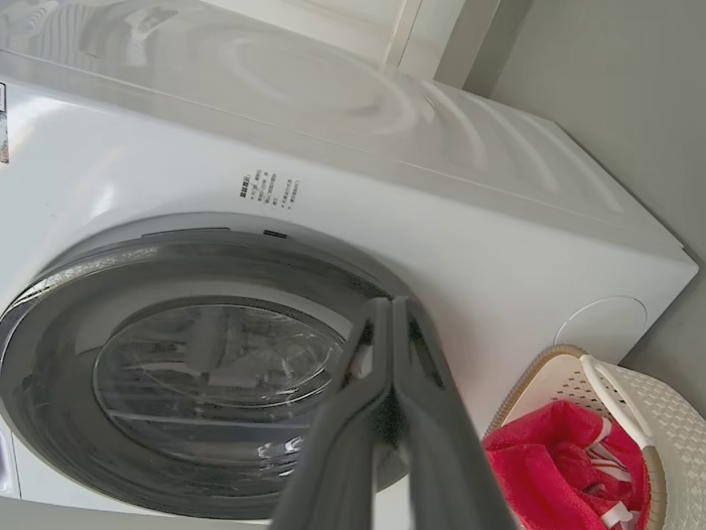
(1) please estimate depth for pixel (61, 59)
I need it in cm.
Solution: 45.5 centimeters
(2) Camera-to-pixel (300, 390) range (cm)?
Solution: 66.7 centimeters
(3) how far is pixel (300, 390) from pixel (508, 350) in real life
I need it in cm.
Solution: 27.5 centimeters
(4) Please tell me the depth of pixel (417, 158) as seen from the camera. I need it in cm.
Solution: 51.8 centimeters
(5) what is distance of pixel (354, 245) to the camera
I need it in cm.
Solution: 48.5 centimeters
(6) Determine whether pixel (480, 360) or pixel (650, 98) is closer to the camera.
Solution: Pixel (480, 360)
